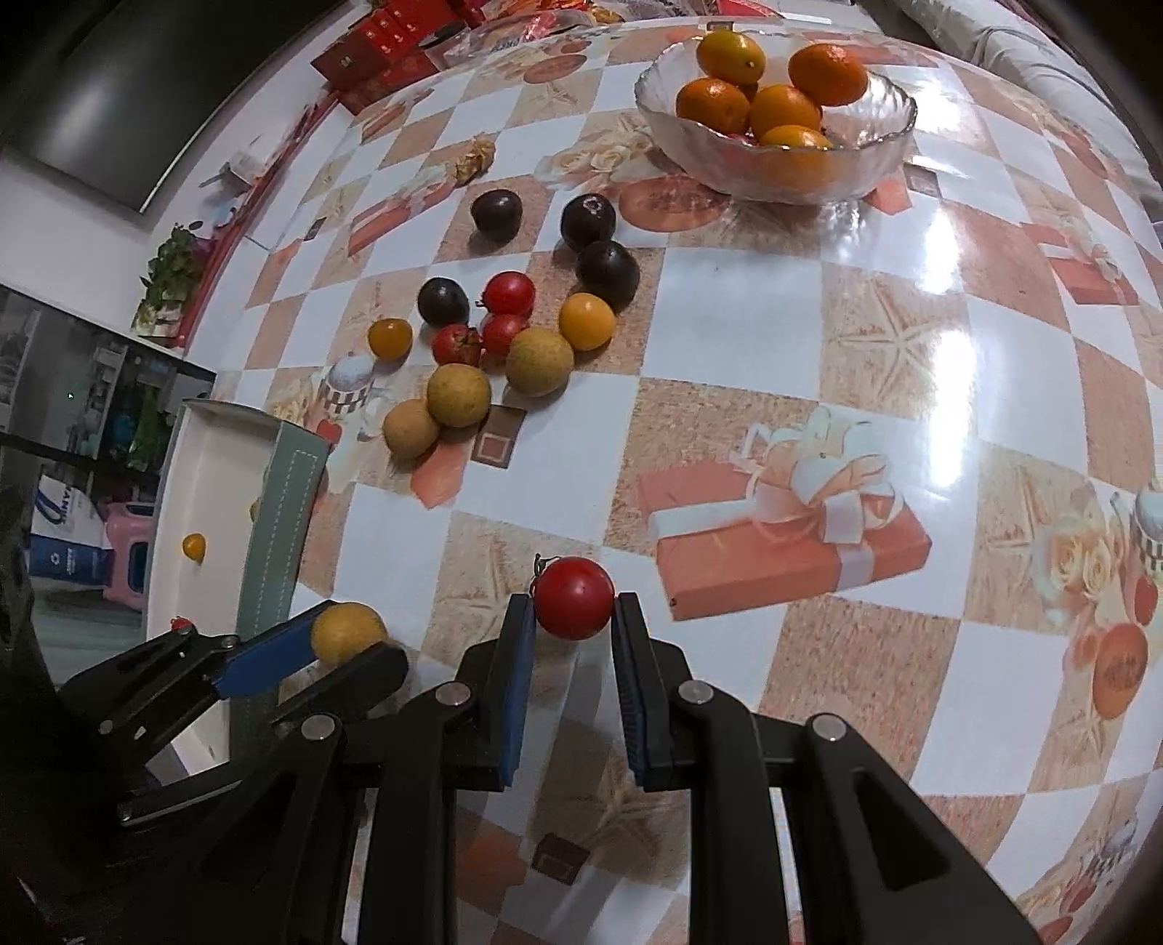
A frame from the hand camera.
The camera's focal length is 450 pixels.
[request] Does the width of the red cherry tomato exceed 5.3 cm?
[reply] No.
[request] Looking at this photo, is the red cherry tomato or the checked cloth farther from where the picture was taken?
[reply] checked cloth
[request] how far away is the red cherry tomato near (573, 598) from the checked cloth near (799, 350)
In centimetres, please. Roughly is fine. Leave out the unit.
[reply] 12
